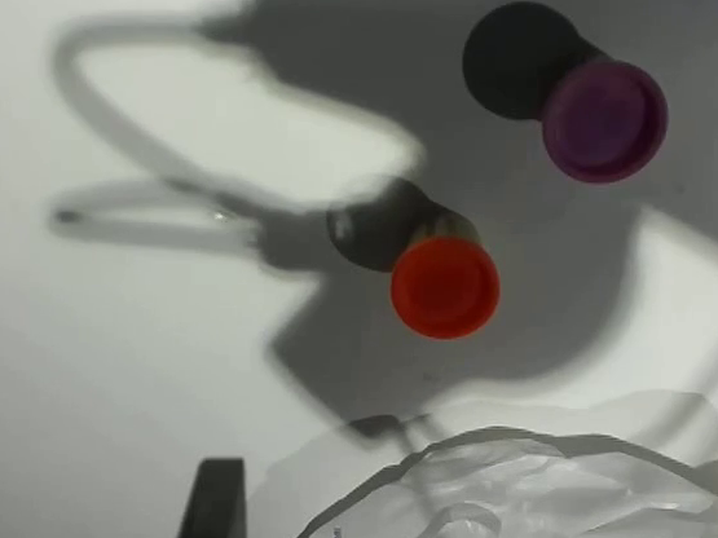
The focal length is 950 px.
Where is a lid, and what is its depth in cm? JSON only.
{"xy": [443, 287], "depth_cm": 45.3}
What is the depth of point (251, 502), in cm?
58.8
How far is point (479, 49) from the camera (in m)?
0.443
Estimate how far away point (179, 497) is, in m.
0.592
